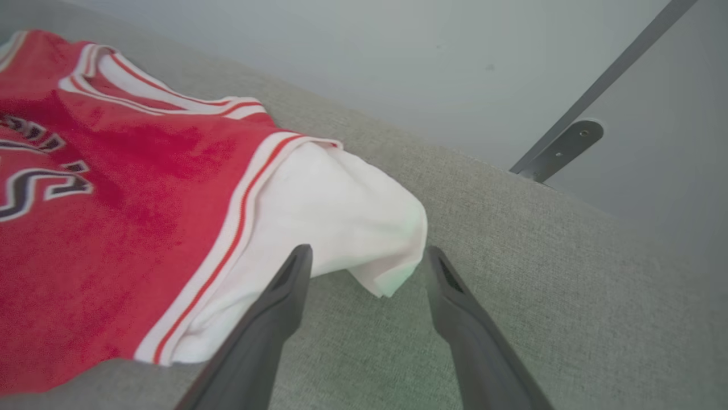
The spot at pixel x=631, y=309 is at a depth of 195 mm.
In this image, the depth of the spot at pixel x=46, y=278 is roughly 129 mm.
The estimated depth of the spot at pixel x=181, y=187 from the camera is 169 mm.
From where the picture was taken, the spot at pixel x=456, y=312 is about 78 mm away.
The distance from the spot at pixel x=338, y=329 to the spot at pixel x=574, y=343 is 153 mm.
